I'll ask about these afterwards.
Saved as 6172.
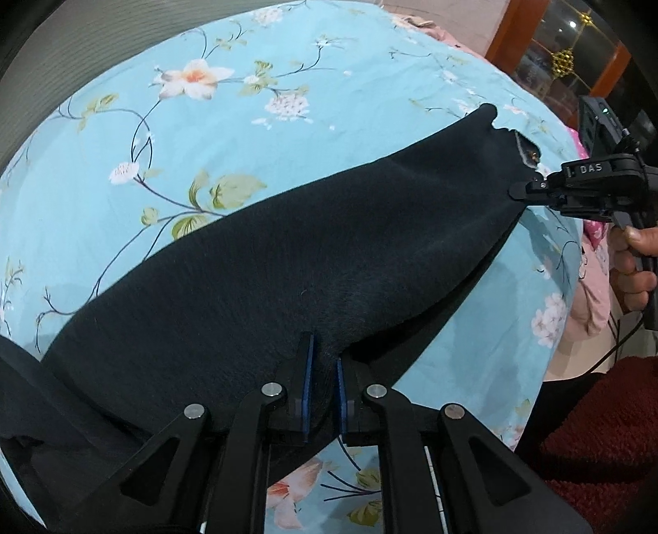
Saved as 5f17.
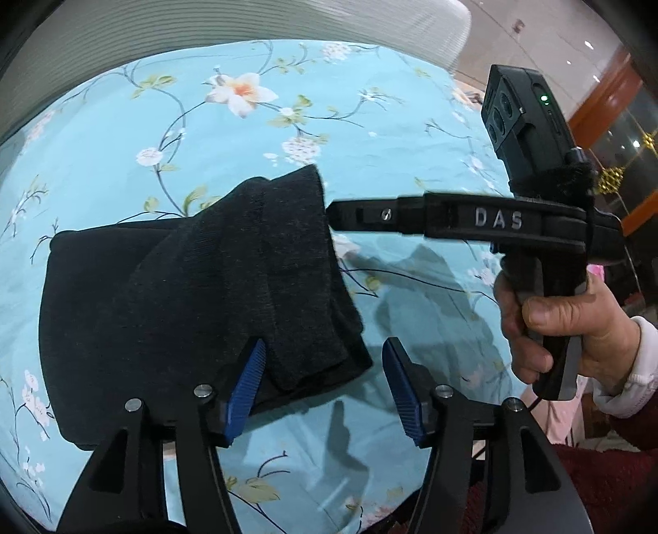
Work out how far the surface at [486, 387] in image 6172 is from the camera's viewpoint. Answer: 15.7 centimeters
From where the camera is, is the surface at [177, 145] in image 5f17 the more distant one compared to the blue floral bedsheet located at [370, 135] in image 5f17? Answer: no
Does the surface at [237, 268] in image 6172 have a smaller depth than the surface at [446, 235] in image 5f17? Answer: no
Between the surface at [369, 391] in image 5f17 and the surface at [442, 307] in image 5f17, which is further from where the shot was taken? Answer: the surface at [442, 307] in image 5f17
